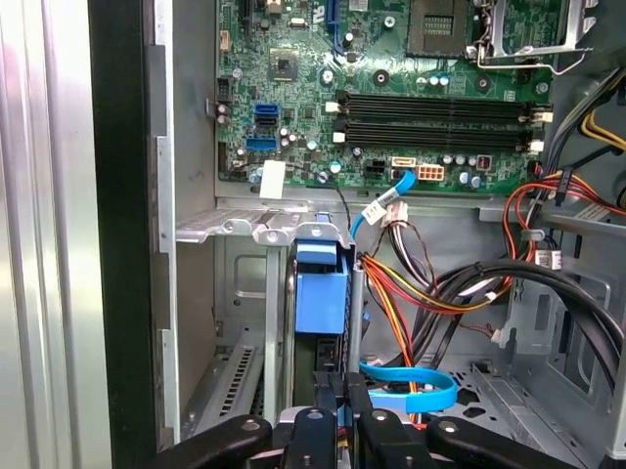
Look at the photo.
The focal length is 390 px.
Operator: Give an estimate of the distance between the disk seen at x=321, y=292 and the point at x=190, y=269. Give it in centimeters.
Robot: Approximately 11.9 centimeters
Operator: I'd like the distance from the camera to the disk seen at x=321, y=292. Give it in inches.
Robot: Approximately 6.5 inches
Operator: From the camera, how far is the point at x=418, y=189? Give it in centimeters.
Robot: Approximately 29.8 centimeters
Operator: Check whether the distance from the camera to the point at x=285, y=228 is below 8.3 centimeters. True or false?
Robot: False
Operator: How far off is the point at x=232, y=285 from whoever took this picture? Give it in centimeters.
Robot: Approximately 32.5 centimeters
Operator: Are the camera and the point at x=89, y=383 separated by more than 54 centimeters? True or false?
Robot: False
